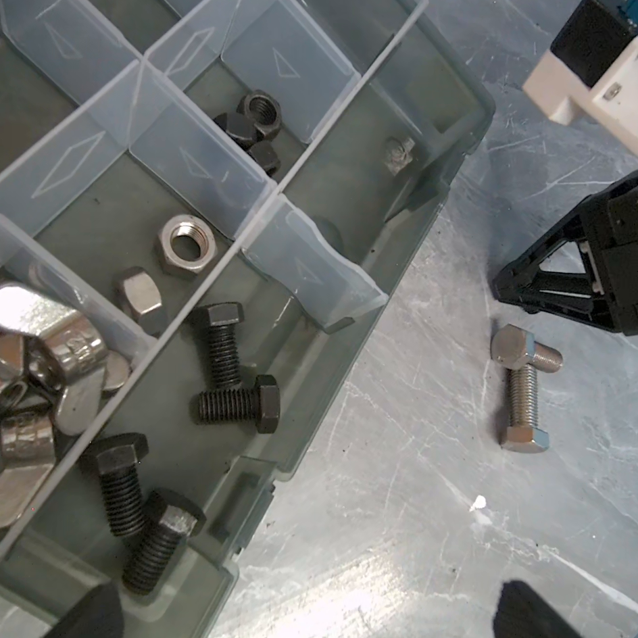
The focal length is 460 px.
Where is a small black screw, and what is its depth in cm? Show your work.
Pixel: (217, 320)
Opposite edges: (216, 303), (231, 387)
Apparent span = sqrt((231 - 216)**2 + (387 - 303)**2) = 85 px
Actual span ~ 3.5 cm
Distance from the camera = focal length * actual span / apparent span = 460 * 3.5 / 85 = 18.9 cm
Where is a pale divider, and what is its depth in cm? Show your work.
Pixel: (253, 30)
Opposite edges: (199, 4), (318, 133)
Apparent span = sqrt((318 - 199)**2 + (133 - 4)**2) = 176 px
Actual span ~ 7.8 cm
Distance from the camera = focal length * actual span / apparent span = 460 * 7.8 / 176 = 20.4 cm
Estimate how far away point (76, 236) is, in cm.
19.3
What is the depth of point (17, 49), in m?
0.19
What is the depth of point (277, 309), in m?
0.23
